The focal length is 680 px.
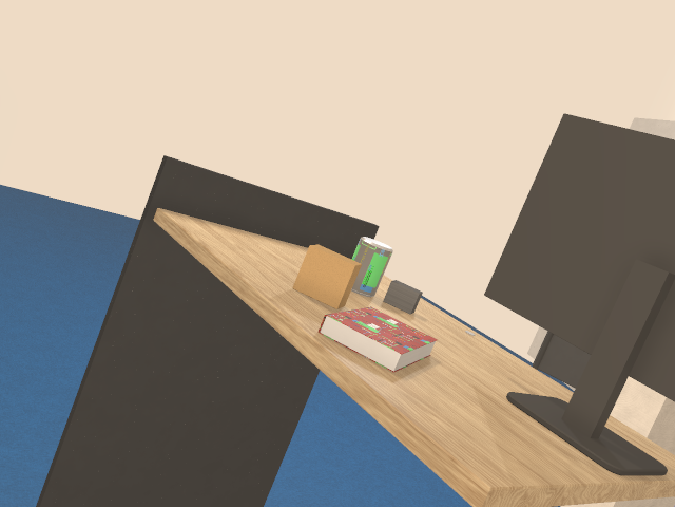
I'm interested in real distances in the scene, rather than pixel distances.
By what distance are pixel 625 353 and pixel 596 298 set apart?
0.113 metres

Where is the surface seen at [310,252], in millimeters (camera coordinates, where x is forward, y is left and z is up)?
(1206, 47, 1)

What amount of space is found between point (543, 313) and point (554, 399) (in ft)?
0.489

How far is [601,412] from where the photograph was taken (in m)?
0.983

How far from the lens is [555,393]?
1.227m

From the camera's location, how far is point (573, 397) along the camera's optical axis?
102.3cm

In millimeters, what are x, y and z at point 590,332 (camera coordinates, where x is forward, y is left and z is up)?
(1053, -400, -124)

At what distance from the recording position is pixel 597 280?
1.062 metres

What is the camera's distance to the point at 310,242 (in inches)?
68.23

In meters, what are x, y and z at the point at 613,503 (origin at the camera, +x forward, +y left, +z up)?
(2.317, -0.962, -0.871)

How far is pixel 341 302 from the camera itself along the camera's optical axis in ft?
3.947

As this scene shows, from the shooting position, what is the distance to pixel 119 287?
149.6cm

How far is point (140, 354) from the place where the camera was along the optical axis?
158.0 centimetres

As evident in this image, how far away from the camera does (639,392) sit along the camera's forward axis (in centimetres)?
232.5
